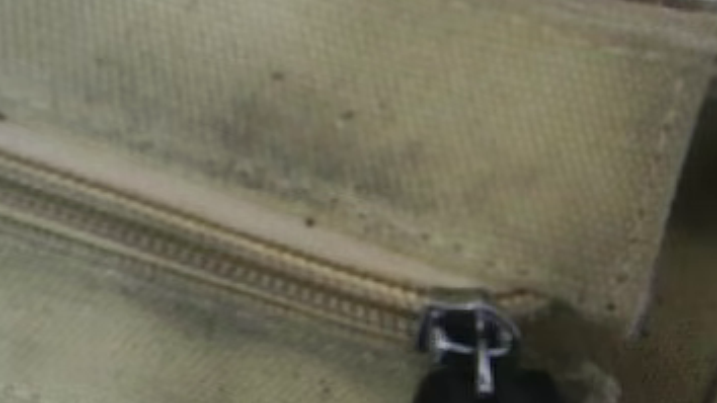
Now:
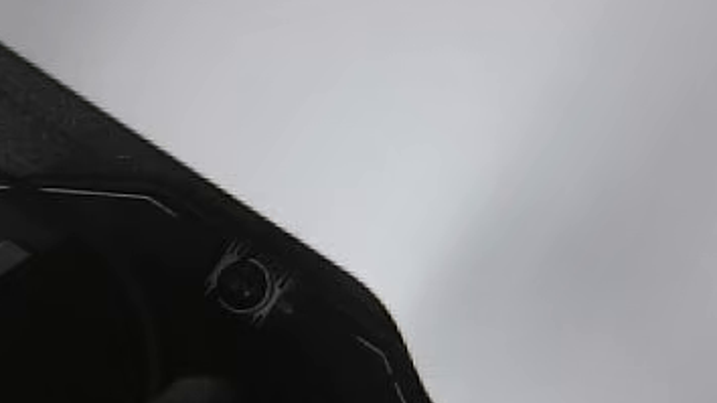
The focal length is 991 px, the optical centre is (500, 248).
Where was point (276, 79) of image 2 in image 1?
out of view
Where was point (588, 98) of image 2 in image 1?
out of view
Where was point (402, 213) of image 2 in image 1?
out of view
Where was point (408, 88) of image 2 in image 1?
out of view
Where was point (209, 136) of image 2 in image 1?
out of view
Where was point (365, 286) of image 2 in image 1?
out of view
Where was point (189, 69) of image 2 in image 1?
out of view
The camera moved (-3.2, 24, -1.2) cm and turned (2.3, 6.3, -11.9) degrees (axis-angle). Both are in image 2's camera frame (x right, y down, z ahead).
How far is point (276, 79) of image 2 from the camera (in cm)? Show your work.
Match in image 1: out of view, so can't triangulate
Depth ≈ 32.4 cm
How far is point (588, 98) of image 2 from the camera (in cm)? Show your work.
Match in image 1: out of view, so can't triangulate
Depth ≈ 31.8 cm
